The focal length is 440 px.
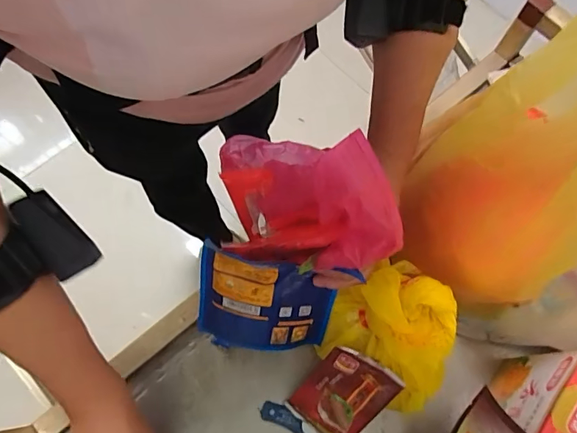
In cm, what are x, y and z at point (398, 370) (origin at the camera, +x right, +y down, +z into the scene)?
(10.4, 14.6, 40.8)

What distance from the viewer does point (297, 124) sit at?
134.4cm

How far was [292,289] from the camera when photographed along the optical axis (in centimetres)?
41.4

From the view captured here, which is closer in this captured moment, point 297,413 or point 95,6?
point 95,6

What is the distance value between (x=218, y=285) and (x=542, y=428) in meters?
0.302

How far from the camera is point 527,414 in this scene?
1.243 ft

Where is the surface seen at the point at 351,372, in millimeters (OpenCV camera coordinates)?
(62, 152, 419)

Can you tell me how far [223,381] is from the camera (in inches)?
18.86

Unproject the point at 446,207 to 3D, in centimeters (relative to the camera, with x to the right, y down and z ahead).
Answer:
(15.0, -0.8, 41.3)

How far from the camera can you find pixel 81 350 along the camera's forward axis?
35.8 centimetres

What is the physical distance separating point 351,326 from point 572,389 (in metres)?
0.191

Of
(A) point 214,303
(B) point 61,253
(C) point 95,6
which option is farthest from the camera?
(A) point 214,303

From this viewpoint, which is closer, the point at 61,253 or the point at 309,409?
the point at 61,253

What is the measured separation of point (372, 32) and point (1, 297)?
347mm

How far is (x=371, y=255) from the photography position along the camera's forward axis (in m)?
0.310

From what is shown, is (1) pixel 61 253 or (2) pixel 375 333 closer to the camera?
(1) pixel 61 253

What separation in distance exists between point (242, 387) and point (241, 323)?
9.3 centimetres

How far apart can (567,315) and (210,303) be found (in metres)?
0.372

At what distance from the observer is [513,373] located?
45.5 cm

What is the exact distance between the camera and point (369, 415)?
1.405 feet

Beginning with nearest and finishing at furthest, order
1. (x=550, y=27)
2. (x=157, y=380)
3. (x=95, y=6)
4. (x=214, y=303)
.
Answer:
(x=95, y=6), (x=214, y=303), (x=157, y=380), (x=550, y=27)

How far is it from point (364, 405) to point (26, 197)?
351 millimetres

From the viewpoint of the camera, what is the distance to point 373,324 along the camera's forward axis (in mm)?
406
